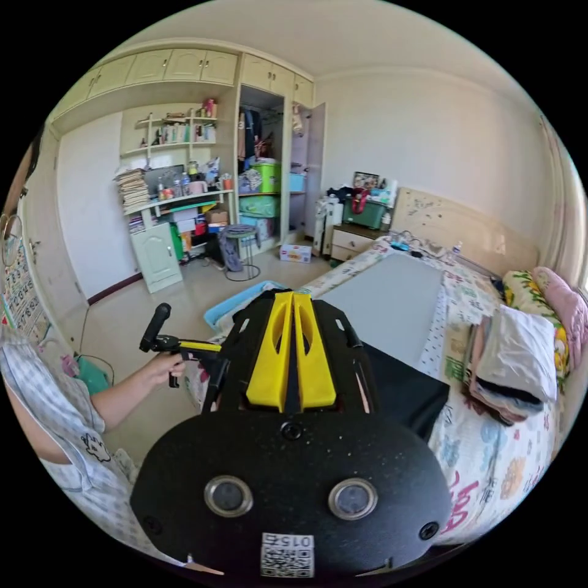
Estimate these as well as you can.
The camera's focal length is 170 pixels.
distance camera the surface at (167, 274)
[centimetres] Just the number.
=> 175.2
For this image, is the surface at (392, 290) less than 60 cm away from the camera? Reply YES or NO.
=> NO
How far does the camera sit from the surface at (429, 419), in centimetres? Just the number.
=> 29.5
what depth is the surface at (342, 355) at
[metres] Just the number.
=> 0.075
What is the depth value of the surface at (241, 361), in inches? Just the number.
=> 2.8
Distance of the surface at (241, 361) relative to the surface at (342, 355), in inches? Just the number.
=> 1.8
